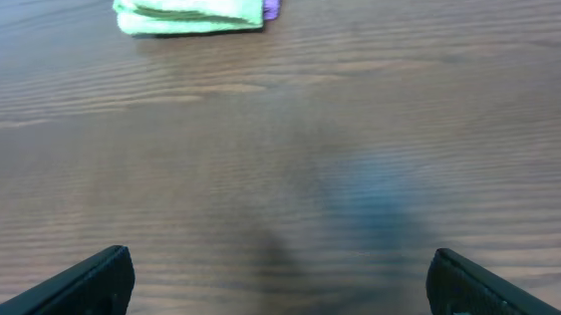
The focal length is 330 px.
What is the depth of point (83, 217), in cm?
24.5
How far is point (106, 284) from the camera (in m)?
0.083
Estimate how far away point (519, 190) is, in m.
0.206
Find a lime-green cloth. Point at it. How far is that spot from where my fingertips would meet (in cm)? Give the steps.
Where the fingertips would meet: pixel (273, 263), depth ≈ 9.5 cm
Lime-green cloth: pixel (170, 0), depth ≈ 32.4 cm
Forward = object depth - fingertip depth = 32.4 - 9.5 = 22.9 cm
Right of the fingertips ≈ -10.5 cm
Down from the fingertips ≈ -18.3 cm
Total distance = sqrt(forward^2 + right^2 + down^2) = sqrt(22.9^2 + (-10.5)^2 + (-18.3)^2) = 31.1 cm
